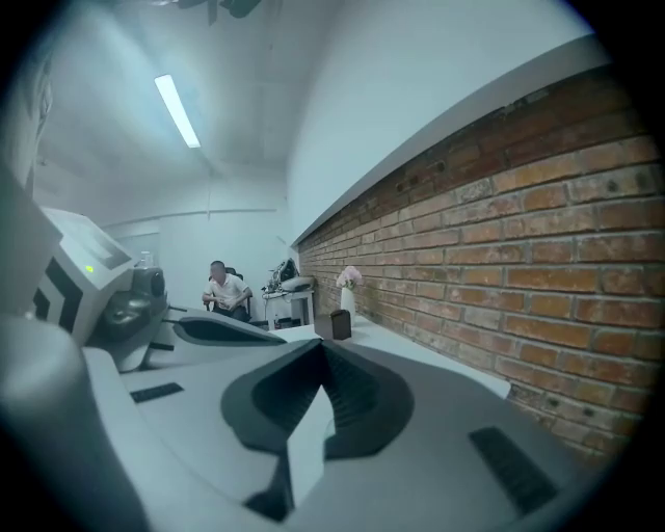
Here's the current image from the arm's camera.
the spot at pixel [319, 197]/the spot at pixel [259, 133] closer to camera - The spot at pixel [319, 197]
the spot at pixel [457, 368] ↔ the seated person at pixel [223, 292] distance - 2.22 m
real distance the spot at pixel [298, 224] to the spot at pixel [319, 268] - 0.59 m
